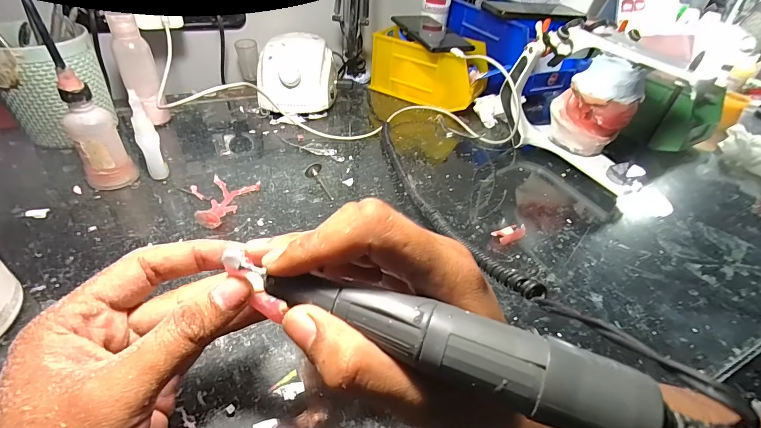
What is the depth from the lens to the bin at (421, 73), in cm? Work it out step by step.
Edges: (372, 47), (486, 86)
Real span across the line of sight: about 19.4 cm
Apparent span = sqrt((486 - 372)^2 + (86 - 47)^2) = 120 px
Focal length: about 360 px
Distance from the camera = focal length * real span / apparent span = 360 * 19.4 / 120 = 58.2 cm
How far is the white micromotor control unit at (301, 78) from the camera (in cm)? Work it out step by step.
Edges: (296, 32), (296, 114)
Real span across the line of sight: about 11.8 cm
Apparent span = 114 - 32 = 82 px
Distance from the camera = focal length * real span / apparent span = 360 * 11.8 / 82 = 51.8 cm
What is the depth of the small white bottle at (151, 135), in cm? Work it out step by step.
Edges: (127, 90), (164, 179)
Real span across the line of sight: about 9.5 cm
Apparent span = sqrt((164 - 127)^2 + (179 - 90)^2) = 96 px
Distance from the camera = focal length * real span / apparent span = 360 * 9.5 / 96 = 35.6 cm
